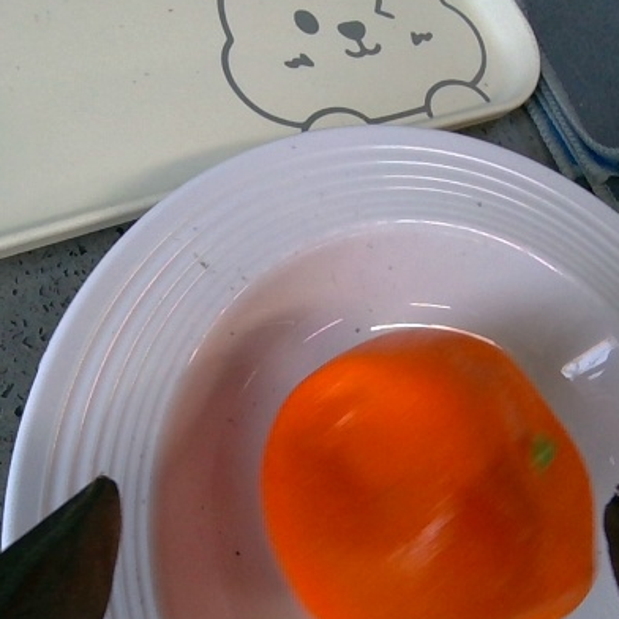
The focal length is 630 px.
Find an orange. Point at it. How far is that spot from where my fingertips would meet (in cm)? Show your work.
Where the fingertips would meet: pixel (355, 500), depth ≈ 10.2 cm
Orange: pixel (458, 453), depth ≈ 12.4 cm
Forward = object depth - fingertip depth = 12.4 - 10.2 = 2.2 cm
Right of the fingertips ≈ 2.2 cm
Down from the fingertips ≈ -0.4 cm
Distance = √(forward² + right² + down²) = √(2.2² + 2.2² + (-0.4)²) = 3.1 cm
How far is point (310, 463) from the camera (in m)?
0.13
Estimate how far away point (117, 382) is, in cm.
14.0
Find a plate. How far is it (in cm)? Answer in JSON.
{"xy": [95, 405], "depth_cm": 13.6}
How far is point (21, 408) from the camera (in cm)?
16.4
